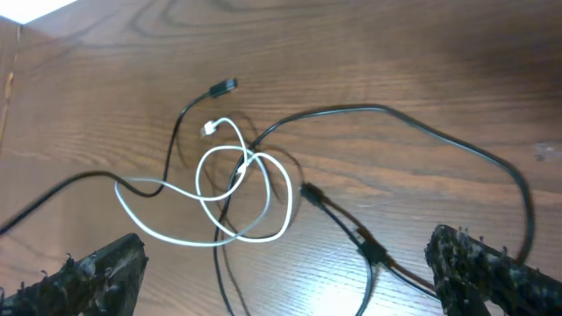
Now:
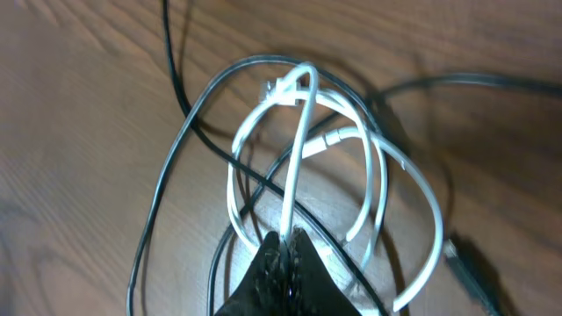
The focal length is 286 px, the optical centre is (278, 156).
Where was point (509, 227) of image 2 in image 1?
[322, 172]
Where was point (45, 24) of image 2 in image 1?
[103, 167]
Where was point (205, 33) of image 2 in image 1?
[185, 141]
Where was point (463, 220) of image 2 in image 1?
[307, 177]
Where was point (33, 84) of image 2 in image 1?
[101, 202]
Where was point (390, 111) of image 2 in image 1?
[267, 145]
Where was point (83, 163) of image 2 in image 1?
[139, 234]
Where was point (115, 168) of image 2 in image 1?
[157, 227]
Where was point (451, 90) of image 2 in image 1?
[285, 127]
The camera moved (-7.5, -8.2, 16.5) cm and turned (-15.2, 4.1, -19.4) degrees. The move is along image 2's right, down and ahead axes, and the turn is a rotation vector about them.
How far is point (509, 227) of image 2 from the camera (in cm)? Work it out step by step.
Match in image 1: (322, 172)
Lens distortion: small
Corrected for the turn = (322, 172) rotated by (15.2, -4.1, 19.4) degrees = (307, 107)
Parallax in x = 307 − 509 = -202 px
Pixels from centre = 307 − 278 = 29 px
Depth = (focal length × move right − pixels from centre × move ahead) ÷ parallax = (286 × (-7.5) − 29 × 16.5) ÷ (-202) = (-2145 − 478.5) ÷ (-202) = -2623.5 ÷ (-202) = 13.0 cm
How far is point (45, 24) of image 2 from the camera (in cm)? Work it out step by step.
Match in image 1: (103, 167)
Lens distortion: small
Corrected for the turn = (103, 167) rotated by (15.2, -4.1, 19.4) degrees = (84, 20)
Parallax in x = 84 − 45 = 39 px
Pixels from centre = 84 − 278 = -194 px
Depth = (focal length × move right − pixels from centre × move ahead) ÷ parallax = (286 × (-7.5) − (-194) × 16.5) ÷ 39 = (-2145 − (-3201)) ÷ 39 = 1056 ÷ 39 = 27.1 cm
